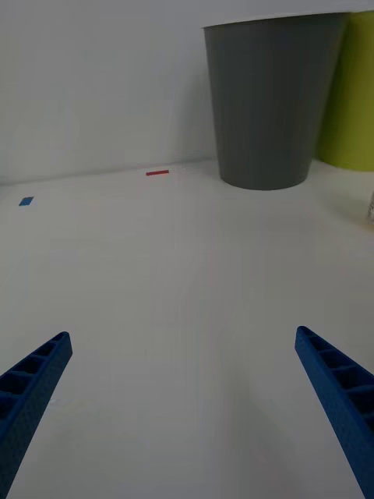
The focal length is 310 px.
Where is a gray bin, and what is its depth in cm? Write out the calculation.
Location: (269, 96)
Edges: (275, 18), (293, 185)
Span in pixels = sqrt((293 - 275)^2 + (185 - 18)^2) = 168 px
Physical span ≈ 23.1 cm
Depth = focal length * physical span / span in pixels = 310 * 23.1 / 168 = 42.6 cm
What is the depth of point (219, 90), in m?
0.448
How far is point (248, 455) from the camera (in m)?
0.179
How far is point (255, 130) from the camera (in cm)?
44.9
